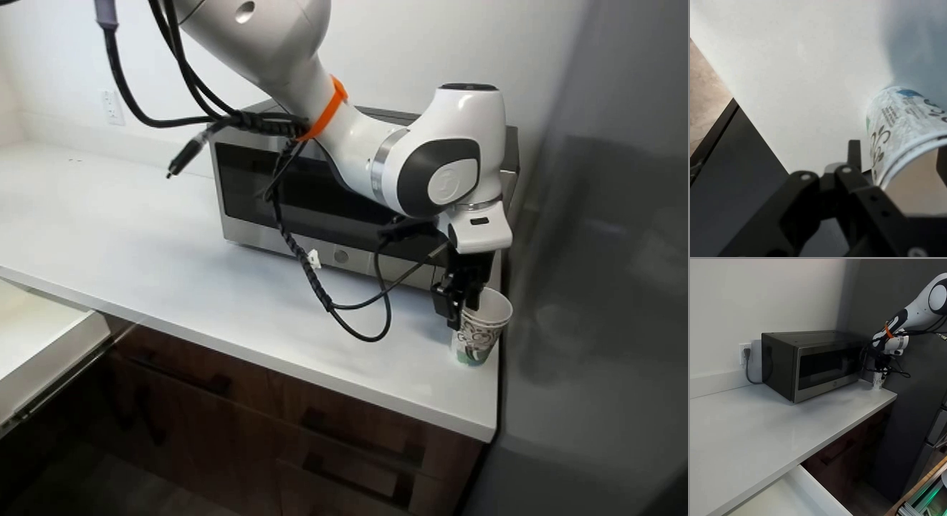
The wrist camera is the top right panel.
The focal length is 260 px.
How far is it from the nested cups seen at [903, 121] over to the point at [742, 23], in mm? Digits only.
149

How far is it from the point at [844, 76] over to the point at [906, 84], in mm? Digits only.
60

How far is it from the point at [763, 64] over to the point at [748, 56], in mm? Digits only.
13

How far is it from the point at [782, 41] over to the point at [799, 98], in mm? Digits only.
52

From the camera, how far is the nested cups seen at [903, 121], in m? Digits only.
0.170

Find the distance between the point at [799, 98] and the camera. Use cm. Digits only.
24.8

